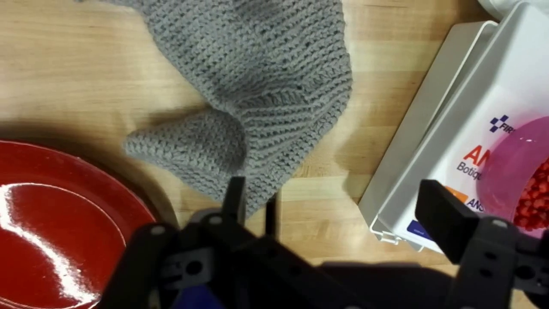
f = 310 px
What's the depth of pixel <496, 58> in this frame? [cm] 23.3 cm.
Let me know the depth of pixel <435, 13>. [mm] 269 mm.
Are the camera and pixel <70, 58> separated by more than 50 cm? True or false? False.
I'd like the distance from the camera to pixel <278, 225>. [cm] 33.8 cm.
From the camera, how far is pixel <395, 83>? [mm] 290 mm.
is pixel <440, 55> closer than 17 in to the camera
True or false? True.
